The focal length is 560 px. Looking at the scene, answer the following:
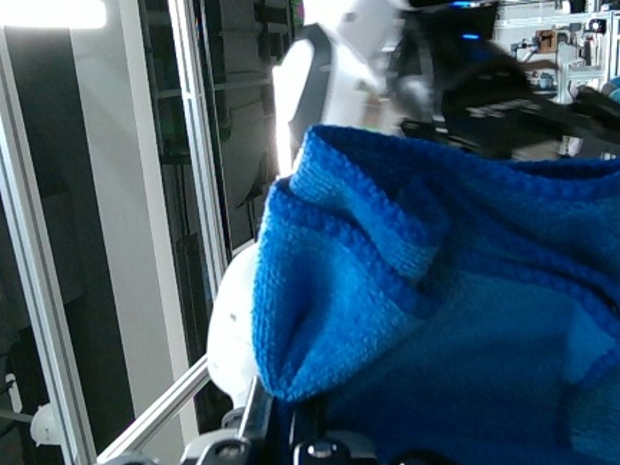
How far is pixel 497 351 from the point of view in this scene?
0.14 m

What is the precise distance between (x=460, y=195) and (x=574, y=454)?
71 millimetres

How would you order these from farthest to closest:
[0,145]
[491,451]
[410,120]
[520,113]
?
[0,145] → [410,120] → [520,113] → [491,451]

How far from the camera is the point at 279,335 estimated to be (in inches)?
5.09

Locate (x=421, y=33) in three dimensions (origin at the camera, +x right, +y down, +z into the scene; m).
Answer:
(0.062, -0.110, 0.299)

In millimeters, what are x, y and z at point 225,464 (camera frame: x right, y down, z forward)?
(-17, 47, 115)

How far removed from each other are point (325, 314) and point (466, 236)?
3.6 centimetres

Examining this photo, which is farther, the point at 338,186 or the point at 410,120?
the point at 410,120

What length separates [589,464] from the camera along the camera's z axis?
13.4 centimetres

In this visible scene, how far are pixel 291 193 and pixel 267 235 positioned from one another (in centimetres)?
1.1

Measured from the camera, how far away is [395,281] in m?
0.12

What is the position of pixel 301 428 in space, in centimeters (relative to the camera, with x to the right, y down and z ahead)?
(-0.2, 4.6, 13.2)

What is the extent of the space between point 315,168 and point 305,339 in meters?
0.04

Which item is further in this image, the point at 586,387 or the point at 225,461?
the point at 586,387

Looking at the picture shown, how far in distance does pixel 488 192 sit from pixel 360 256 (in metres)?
0.03

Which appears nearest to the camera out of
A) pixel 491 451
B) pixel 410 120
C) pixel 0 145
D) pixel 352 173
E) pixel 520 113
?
pixel 352 173

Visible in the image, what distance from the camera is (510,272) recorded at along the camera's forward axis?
0.411ft

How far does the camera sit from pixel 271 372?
0.13 meters

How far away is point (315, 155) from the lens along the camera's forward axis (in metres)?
0.12

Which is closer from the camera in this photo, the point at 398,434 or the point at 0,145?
the point at 398,434

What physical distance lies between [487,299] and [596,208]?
0.104 ft

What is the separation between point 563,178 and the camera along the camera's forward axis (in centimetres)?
13.4

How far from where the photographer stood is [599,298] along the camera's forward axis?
126 mm
